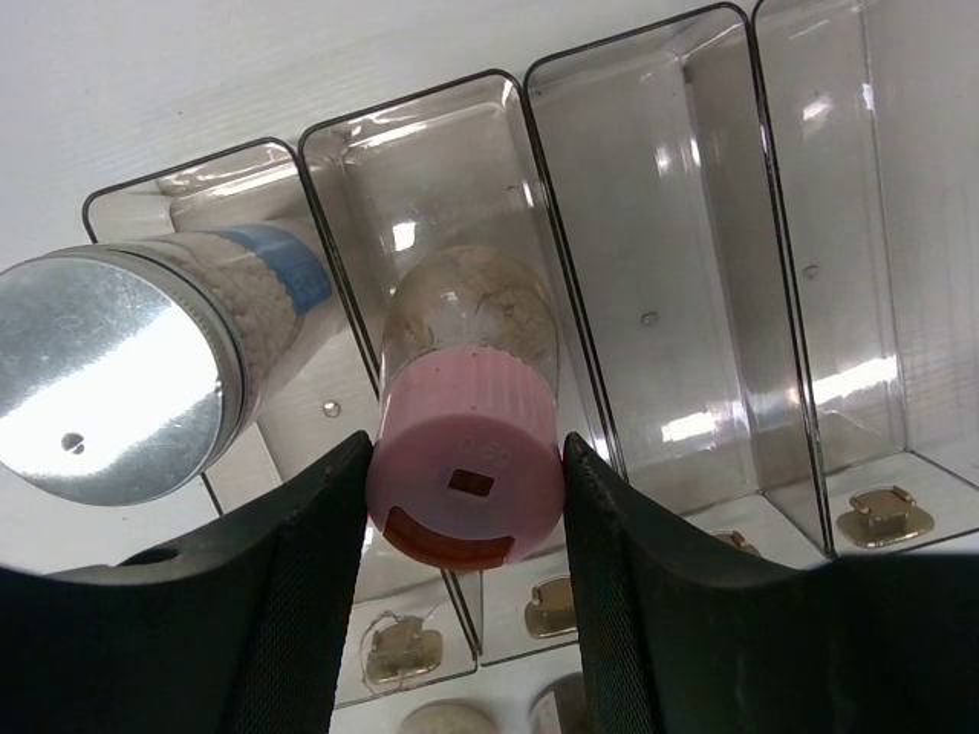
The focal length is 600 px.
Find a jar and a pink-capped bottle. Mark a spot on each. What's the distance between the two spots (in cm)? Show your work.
Jar: pixel (144, 350), depth: about 12.7 cm
Pink-capped bottle: pixel (464, 480), depth: about 13.4 cm
Gap across the image: about 7.4 cm
Depth gap = 13.4 - 12.7 = 0.7 cm
Total distance = sqrt(gap across the image^2 + depth gap^2) = sqrt(7.4^2 + 0.7^2) = 7.4 cm
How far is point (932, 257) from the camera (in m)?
0.284
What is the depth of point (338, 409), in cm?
29.2
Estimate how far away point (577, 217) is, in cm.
27.1
